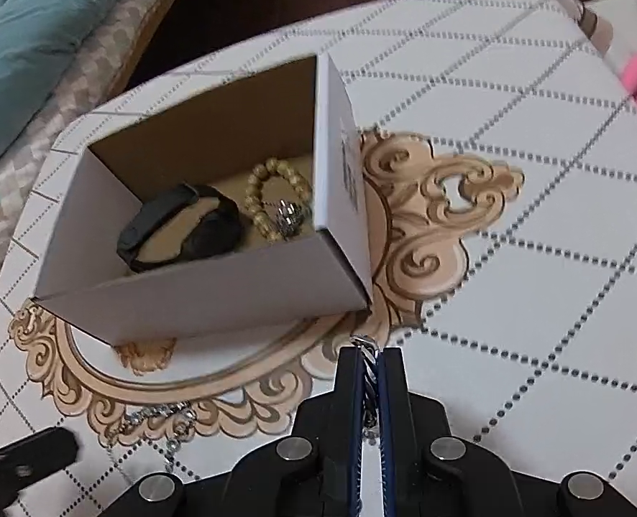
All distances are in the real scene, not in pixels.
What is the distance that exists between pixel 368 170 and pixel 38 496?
0.318 metres

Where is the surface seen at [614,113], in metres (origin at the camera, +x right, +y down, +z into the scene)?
(0.178, -0.089, 0.216)

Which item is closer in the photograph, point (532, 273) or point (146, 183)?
point (532, 273)

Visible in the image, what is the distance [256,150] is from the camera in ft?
0.916

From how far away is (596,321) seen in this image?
170 mm

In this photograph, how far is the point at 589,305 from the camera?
174 mm

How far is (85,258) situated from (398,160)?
0.671 feet

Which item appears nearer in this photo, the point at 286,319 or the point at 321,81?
the point at 321,81

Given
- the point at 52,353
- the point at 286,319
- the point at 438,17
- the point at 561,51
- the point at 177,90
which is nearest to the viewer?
the point at 286,319

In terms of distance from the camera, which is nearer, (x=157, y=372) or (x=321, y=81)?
(x=321, y=81)

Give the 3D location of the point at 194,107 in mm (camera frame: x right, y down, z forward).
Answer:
(-76, -90, 249)

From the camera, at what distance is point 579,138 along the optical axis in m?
0.217

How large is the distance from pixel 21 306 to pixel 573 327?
16.29 inches

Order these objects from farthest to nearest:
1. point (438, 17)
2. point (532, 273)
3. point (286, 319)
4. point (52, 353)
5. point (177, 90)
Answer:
point (177, 90) → point (438, 17) → point (52, 353) → point (286, 319) → point (532, 273)

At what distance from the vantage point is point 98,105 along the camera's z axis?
58.7cm

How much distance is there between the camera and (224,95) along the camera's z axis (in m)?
0.243

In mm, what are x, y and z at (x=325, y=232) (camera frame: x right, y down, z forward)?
(2, -10, 161)

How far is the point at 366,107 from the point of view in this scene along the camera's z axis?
289mm

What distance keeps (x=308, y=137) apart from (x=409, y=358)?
15.1 cm

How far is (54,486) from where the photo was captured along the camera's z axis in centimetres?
23.0

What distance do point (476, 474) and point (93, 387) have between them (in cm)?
26.5

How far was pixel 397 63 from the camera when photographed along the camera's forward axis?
0.303 meters

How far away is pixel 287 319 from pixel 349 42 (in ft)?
0.796
